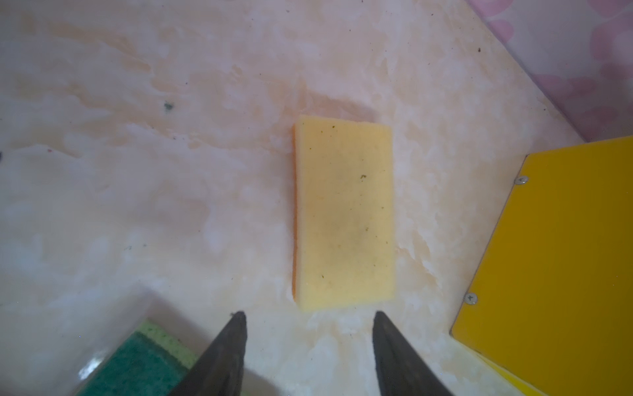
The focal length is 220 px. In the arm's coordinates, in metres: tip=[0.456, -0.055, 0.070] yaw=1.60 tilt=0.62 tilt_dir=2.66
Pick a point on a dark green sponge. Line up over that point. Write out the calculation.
Dark green sponge: pixel (137, 366)
Where the gripper would land: (276, 284)
Gap right in the picture ≈ -0.072 m
Gap up in the picture ≈ -0.025 m
Picture right, in the arm's axes = (cos(yaw), sin(yaw)) = (cos(1.60), sin(1.60)) = (-0.029, 1.000)
Picture up, in the arm's axes = (-sin(yaw), cos(yaw)) = (-1.000, -0.029)
Move = gap right × picture right + gap up × picture up = -0.072 × (-0.029, 1.000) + (-0.025) × (-1.000, -0.029) = (0.027, -0.071) m
New position = tip + move = (0.456, -0.055) + (0.027, -0.071) = (0.483, -0.126) m
Length of the move = √(0.027² + (-0.071)²) = 0.076 m
Lined up to begin with (within 0.02 m)? 0.076 ≥ 0.02, so no
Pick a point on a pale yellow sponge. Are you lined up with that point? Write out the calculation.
Pale yellow sponge: pixel (344, 212)
Where the gripper would land: (276, 284)
Gap right in the picture ≈ 0.039 m
Gap up in the picture ≈ 0.045 m
Picture right, in the arm's axes = (cos(yaw), sin(yaw)) = (cos(1.60), sin(1.60)) = (-0.029, 1.000)
Picture up, in the arm's axes = (-sin(yaw), cos(yaw)) = (-1.000, -0.029)
Move = gap right × picture right + gap up × picture up = 0.039 × (-0.029, 1.000) + 0.045 × (-1.000, -0.029) = (-0.046, 0.038) m
New position = tip + move = (0.456, -0.055) + (-0.046, 0.038) = (0.410, -0.017) m
Length of the move = √((-0.046)² + 0.038²) = 0.060 m
Lined up (within 0.02 m)? 0.060 ≥ 0.02, so no
